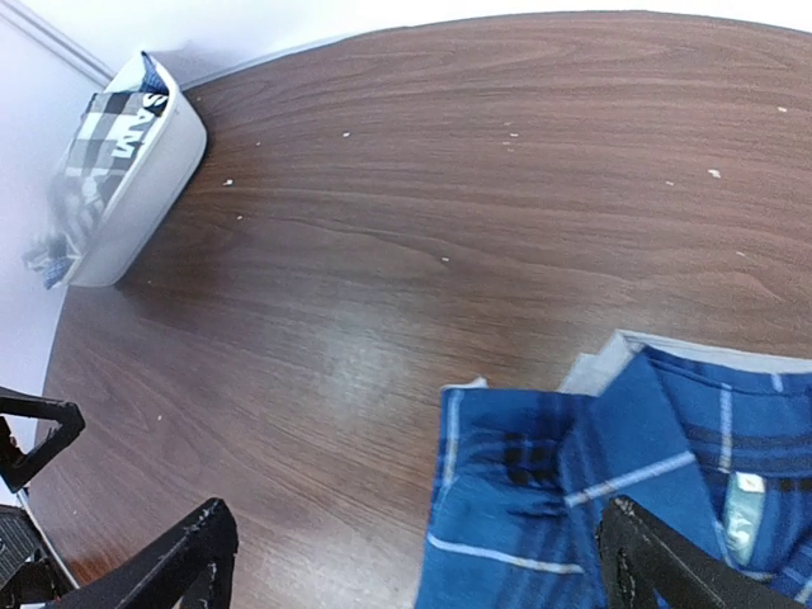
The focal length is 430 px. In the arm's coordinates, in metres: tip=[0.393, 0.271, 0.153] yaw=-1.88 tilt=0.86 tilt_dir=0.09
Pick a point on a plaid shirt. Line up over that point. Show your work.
Plaid shirt: pixel (530, 462)
Going straight down, the gripper lands at: (487, 504)
Error right in the picture ~ 0.015 m
Error up in the picture ~ 0.014 m
Picture right, in the arm's axes = (cos(yaw), sin(yaw)) = (cos(-1.88), sin(-1.88)) = (-0.304, -0.953)
Picture up, in the arm's axes = (-sin(yaw), cos(yaw)) = (0.953, -0.304)
Move = error right * picture right + error up * picture up = 0.015 * (-0.304, -0.953) + 0.014 * (0.953, -0.304) = (0.009, -0.019) m
Goal = tip + move = (0.393, 0.271) + (0.009, -0.019) = (0.402, 0.252) m
Length of the move = sqrt(0.009**2 + (-0.019)**2) = 0.021 m
Lined up to begin with (within 0.02 m)? 0.021 >= 0.02, so no
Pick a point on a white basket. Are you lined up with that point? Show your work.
White basket: pixel (170, 155)
Going straight down, the gripper lands at: (487, 504)
Error right in the picture ~ -0.307 m
Error up in the picture ~ 0.298 m
Picture right, in the arm's axes = (cos(yaw), sin(yaw)) = (cos(-1.88), sin(-1.88)) = (-0.304, -0.953)
Picture up, in the arm's axes = (-sin(yaw), cos(yaw)) = (0.953, -0.304)
Move = error right * picture right + error up * picture up = -0.307 * (-0.304, -0.953) + 0.298 * (0.953, -0.304) = (0.377, 0.202) m
Goal = tip + move = (0.393, 0.271) + (0.377, 0.202) = (0.770, 0.473) m
Length of the move = sqrt(0.377**2 + 0.202**2) = 0.428 m
Lined up (within 0.02 m)? 0.428 >= 0.02, so no
